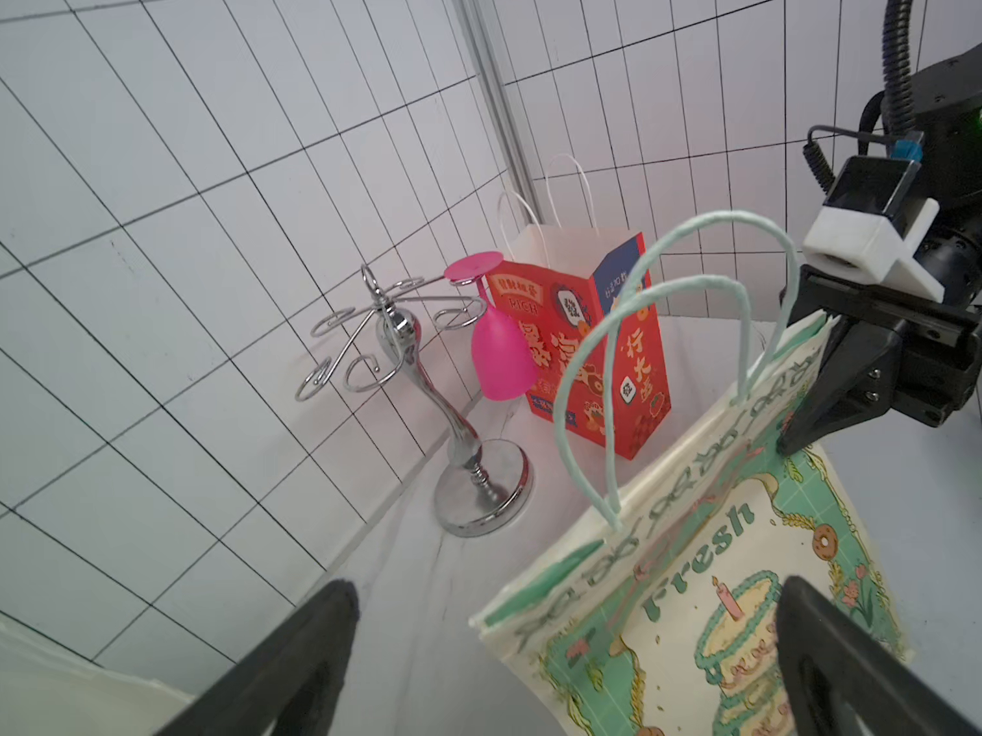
Is the bag seen at (633, 626) within a radius of 30 centimetres around the gripper fingertips? Write 1 for yes and 0 for no.
Answer:
1
